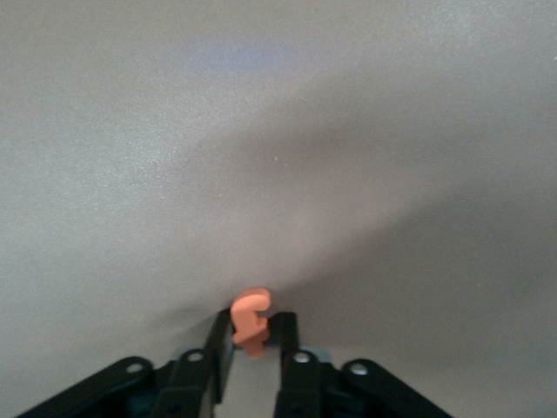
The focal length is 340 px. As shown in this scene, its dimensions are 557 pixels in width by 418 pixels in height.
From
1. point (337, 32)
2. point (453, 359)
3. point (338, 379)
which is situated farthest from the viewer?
point (453, 359)

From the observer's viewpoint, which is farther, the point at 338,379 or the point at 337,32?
the point at 337,32

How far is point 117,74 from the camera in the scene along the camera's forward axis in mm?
138

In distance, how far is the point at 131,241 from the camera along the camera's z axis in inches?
5.93

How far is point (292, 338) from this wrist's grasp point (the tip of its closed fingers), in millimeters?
35

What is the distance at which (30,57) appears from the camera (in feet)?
0.453

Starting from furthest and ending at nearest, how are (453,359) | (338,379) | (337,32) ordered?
(453,359)
(337,32)
(338,379)

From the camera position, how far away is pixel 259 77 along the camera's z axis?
0.137 meters

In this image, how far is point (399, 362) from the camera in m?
0.159

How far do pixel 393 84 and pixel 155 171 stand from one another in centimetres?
10.6

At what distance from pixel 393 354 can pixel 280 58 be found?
0.142 meters

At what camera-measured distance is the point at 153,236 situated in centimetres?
15.0

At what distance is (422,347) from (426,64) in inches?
4.93

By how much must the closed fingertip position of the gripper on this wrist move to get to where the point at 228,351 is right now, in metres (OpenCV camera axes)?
(-0.012, 0.001, -0.019)

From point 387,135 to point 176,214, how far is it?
97 millimetres

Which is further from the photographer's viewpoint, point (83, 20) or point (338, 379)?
point (83, 20)

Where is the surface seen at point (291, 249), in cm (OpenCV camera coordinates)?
(0.5, 1.7, 14.9)

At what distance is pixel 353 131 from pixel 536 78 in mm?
76

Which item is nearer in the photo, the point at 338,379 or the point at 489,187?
the point at 338,379

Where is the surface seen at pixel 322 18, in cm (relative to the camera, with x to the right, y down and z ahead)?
(1.7, -7.6, 13.3)

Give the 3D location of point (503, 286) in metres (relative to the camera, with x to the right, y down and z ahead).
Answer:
(0.101, 0.035, 0.151)

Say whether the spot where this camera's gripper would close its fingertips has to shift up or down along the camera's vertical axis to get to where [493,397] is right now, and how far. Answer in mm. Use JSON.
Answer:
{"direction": "down", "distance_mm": 31}

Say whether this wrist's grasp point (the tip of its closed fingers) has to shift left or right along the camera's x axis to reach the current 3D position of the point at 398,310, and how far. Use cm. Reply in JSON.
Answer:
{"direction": "right", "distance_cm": 6.5}

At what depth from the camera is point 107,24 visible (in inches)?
5.32

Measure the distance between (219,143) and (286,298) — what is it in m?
0.075

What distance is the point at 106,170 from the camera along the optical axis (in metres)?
0.145

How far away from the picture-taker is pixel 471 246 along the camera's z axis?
148 millimetres
